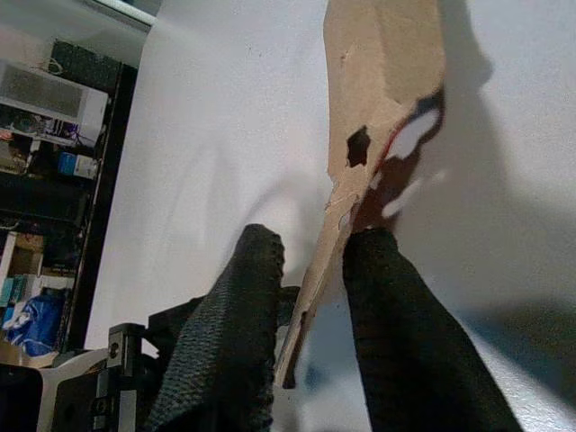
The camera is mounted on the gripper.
[request] Okay, how far behind pixel (422, 337) does pixel (298, 193) sit?
[reply] 11.6 cm
[request] Okay, how far behind pixel (487, 256) does pixel (293, 152) sit?
[reply] 9.8 cm
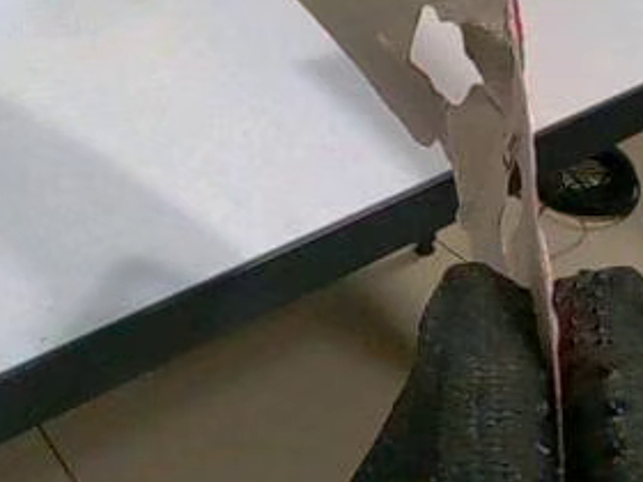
[request] Okay, how far behind pixel (623, 288) does pixel (95, 288) sit?
[reply] 11.2 cm
[request] Okay, how far behind pixel (451, 285) does pixel (276, 285) sit?
[reply] 11.7 cm
